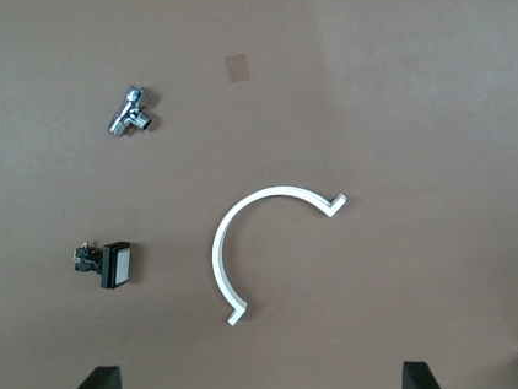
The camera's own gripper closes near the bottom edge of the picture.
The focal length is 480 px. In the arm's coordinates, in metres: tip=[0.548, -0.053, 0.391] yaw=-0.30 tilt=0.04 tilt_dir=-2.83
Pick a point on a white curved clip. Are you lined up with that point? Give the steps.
White curved clip: at (330, 207)
Spot straight below the gripper: (298, 209)
Error right in the image ≈ 0.038 m
Error up in the image ≈ 0.003 m
Image right, in the arm's axes = (cos(yaw), sin(yaw)) = (cos(-0.30), sin(-0.30)) = (0.955, -0.296)
Image up, in the arm's axes = (-sin(yaw), cos(yaw)) = (0.296, 0.955)
Move = error right · image right + error up · image up = 0.038 · (0.955, -0.296) + 0.003 · (0.296, 0.955) = (0.037, -0.008) m
Target = tip + move = (0.548, -0.053) + (0.037, -0.008) = (0.585, -0.061) m
Distance to move = √(0.037² + (-0.008)²) = 0.038 m
Lined up (within 0.02 m)? 0.038 ≥ 0.02, so no
